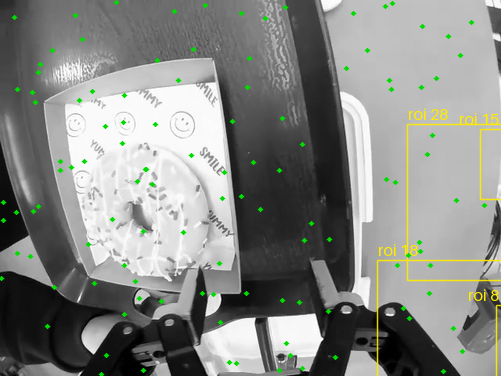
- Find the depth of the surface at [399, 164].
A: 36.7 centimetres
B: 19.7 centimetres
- A
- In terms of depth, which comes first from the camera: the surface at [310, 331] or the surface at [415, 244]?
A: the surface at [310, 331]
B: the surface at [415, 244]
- B
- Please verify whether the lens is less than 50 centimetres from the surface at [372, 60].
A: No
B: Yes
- B
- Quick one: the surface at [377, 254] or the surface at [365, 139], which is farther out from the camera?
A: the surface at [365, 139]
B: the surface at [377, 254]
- B
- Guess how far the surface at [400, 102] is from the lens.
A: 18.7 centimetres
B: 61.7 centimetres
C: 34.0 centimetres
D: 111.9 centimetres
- C
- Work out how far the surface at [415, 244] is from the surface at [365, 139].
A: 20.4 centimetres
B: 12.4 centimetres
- A
